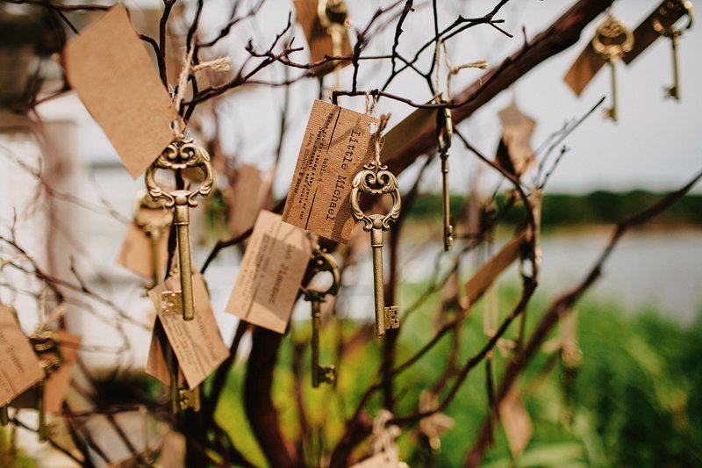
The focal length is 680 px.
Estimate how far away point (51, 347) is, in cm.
38.7
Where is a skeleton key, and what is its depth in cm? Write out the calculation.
Location: (181, 215)
Opposite edges: (182, 140), (182, 317)
Span in pixels = 317 - 140 = 177 px
Actual span ≈ 7.8 cm
Distance from the camera = focal length * actual span / span in pixels = 680 * 7.8 / 177 = 30.0 cm
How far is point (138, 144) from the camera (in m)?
0.281
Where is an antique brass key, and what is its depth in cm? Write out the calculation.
Location: (377, 226)
Opposite edges: (376, 153), (384, 334)
Span in pixels = sqrt((384 - 376)^2 + (334 - 153)^2) = 181 px
Actual span ≈ 8.3 cm
Distance from the camera = focal length * actual span / span in pixels = 680 * 8.3 / 181 = 31.2 cm
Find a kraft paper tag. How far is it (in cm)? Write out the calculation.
Location: (121, 88)
Opposite edges: (93, 23), (151, 162)
Span in pixels = sqrt((151 - 93)^2 + (162 - 23)^2) = 151 px
Actual span ≈ 6.0 cm
Distance from the camera = focal length * actual span / span in pixels = 680 * 6.0 / 151 = 27.0 cm
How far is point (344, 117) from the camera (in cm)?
31.1
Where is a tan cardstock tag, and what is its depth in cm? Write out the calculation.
Location: (328, 171)
Opposite edges: (314, 233), (342, 108)
Span in pixels = sqrt((342 - 314)^2 + (233 - 108)^2) = 128 px
Actual span ≈ 5.9 cm
Distance from the camera = focal length * actual span / span in pixels = 680 * 5.9 / 128 = 31.3 cm
